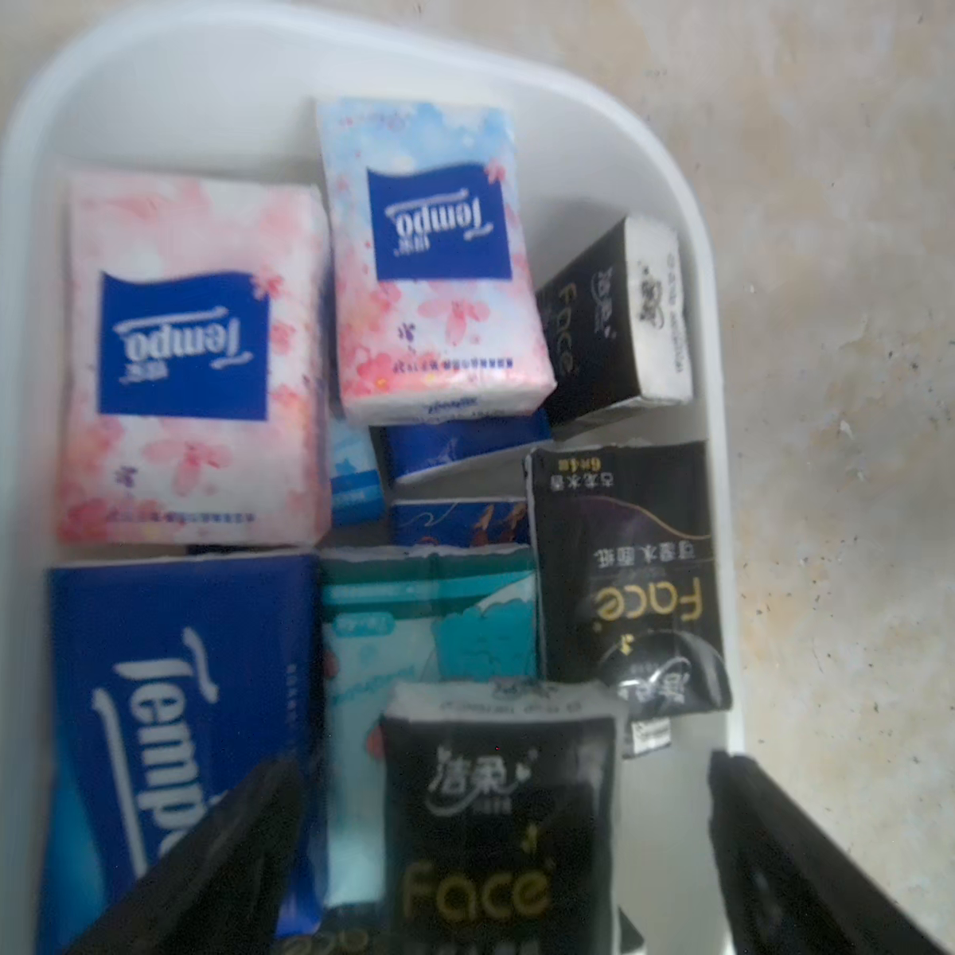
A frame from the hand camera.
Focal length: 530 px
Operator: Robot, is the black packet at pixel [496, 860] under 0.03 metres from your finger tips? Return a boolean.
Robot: True
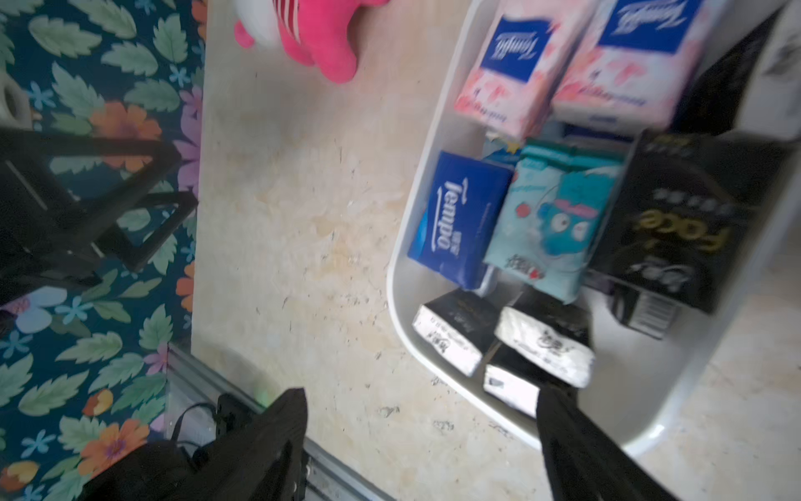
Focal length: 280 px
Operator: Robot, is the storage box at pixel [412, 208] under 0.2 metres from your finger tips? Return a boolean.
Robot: True
